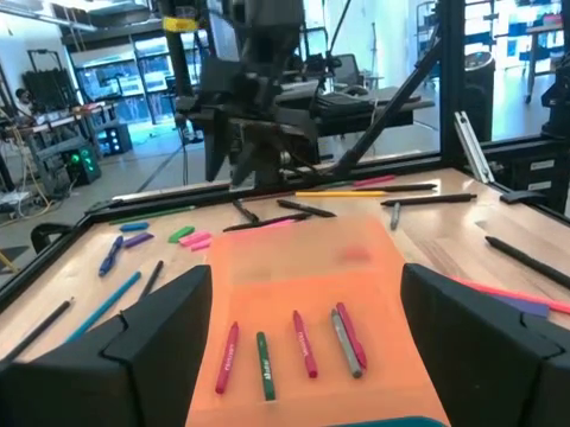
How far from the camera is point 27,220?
12.089 feet

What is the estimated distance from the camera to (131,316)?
0.236 feet

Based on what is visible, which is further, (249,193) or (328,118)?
(328,118)

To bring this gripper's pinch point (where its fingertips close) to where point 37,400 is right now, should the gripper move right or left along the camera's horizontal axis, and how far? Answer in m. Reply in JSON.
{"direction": "left", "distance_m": 0.032}

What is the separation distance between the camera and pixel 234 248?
557 millimetres

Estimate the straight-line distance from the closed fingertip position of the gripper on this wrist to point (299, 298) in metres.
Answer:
0.318

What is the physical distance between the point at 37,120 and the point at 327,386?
4967 millimetres

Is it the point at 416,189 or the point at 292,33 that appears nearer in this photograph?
the point at 292,33

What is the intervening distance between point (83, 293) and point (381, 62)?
4595 millimetres

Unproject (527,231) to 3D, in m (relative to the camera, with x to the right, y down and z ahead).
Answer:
(0.303, 0.023, 0.485)

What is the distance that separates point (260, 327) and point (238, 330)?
2.2 cm

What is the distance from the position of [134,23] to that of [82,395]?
5.912 metres

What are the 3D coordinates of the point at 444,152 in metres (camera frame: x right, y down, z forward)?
(0.313, -0.120, 0.763)

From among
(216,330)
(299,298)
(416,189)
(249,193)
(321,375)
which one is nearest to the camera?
(321,375)

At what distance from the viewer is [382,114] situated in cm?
73.2

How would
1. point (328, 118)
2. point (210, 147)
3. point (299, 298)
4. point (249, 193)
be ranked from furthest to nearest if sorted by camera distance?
point (328, 118)
point (249, 193)
point (210, 147)
point (299, 298)

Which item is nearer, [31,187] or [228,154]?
[228,154]

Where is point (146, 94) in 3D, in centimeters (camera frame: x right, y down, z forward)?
(-186.2, -160.4, 511.0)

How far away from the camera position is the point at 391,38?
437.9 centimetres

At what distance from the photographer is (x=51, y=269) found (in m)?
0.578

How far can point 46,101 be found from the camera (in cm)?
445.1

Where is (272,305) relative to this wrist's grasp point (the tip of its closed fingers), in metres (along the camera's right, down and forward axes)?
(-0.021, 0.079, 0.305)

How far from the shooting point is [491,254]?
44.6 centimetres

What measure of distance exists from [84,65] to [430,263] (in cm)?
576.0

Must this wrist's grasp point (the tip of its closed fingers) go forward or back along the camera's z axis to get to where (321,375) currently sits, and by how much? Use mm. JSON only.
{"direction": "forward", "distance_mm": 203}

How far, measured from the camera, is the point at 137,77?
5118 millimetres

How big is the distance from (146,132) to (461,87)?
207.49 inches
